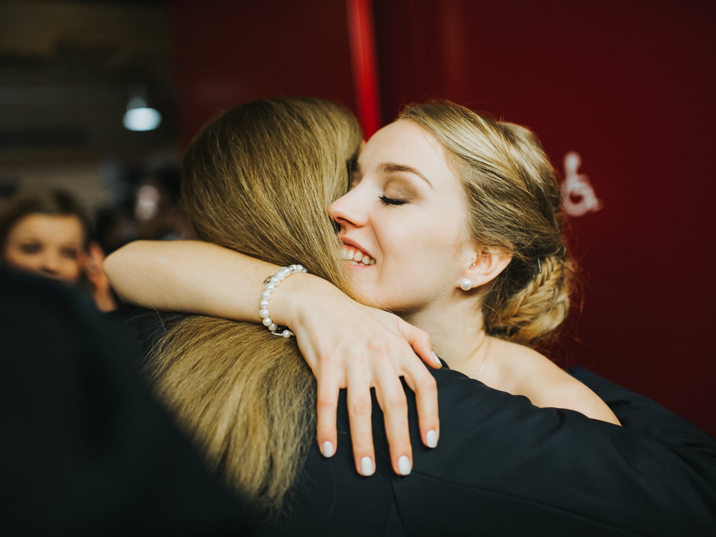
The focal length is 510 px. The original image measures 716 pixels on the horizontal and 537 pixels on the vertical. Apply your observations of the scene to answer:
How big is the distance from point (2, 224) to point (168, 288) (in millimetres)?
1776

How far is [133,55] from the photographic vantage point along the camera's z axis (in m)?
6.67

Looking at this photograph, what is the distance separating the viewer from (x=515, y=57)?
5.17 ft

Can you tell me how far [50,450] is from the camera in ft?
1.21

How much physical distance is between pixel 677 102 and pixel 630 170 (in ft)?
0.64

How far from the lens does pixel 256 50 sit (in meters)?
2.55

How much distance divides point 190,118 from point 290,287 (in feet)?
8.79

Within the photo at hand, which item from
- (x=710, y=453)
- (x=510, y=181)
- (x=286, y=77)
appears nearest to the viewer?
(x=710, y=453)

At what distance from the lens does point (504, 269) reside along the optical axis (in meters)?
1.32

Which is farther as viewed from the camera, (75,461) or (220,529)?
(220,529)

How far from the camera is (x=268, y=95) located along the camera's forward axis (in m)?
2.49

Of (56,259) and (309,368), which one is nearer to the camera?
(309,368)

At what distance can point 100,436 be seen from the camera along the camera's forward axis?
39cm

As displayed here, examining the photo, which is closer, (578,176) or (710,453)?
(710,453)

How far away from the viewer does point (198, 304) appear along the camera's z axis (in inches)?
43.4

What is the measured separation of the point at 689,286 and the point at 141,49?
22.8 feet

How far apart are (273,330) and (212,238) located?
38cm

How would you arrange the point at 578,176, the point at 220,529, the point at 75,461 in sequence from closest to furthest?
the point at 75,461 < the point at 220,529 < the point at 578,176

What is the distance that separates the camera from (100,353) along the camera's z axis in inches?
16.1

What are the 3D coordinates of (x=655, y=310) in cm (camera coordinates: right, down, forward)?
(81, 11, 138)

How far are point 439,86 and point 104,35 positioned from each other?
590cm

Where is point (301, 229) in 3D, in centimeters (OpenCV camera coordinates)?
(-13, -9, 118)

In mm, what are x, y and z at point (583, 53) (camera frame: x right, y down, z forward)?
(620, -591, 1399)
